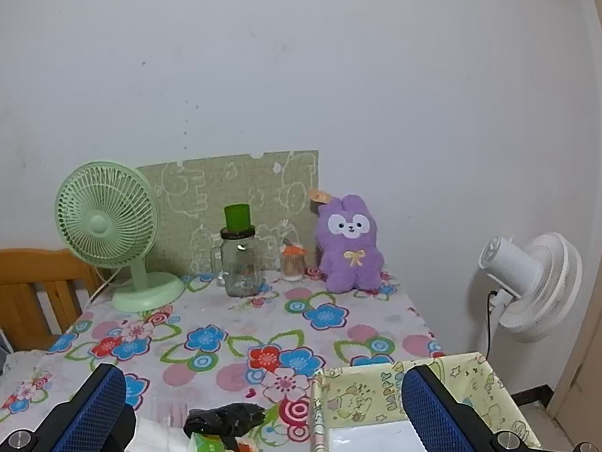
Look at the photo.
To centre the white folded cloth located at (162, 449) in the photo, should the camera be panned left or right?
left
Moving the white folded cloth located at (162, 449) away from the photo's centre by pulling: which side is the puller on, right or left?
left
